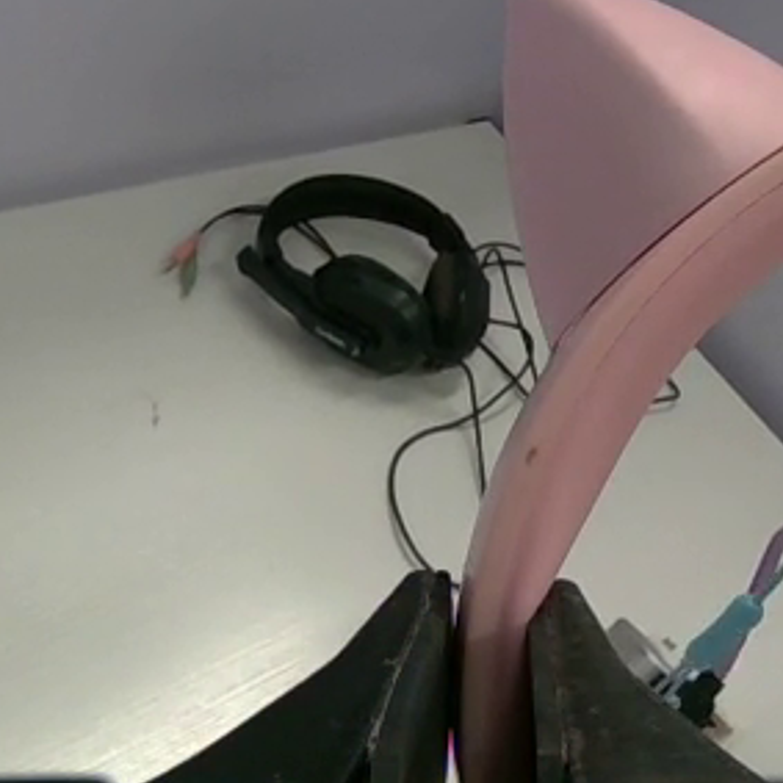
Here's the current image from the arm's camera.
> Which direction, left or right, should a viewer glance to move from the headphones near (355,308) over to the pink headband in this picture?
Right.
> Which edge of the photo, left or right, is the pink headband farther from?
Left.
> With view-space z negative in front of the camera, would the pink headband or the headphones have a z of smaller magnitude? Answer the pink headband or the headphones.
The pink headband.
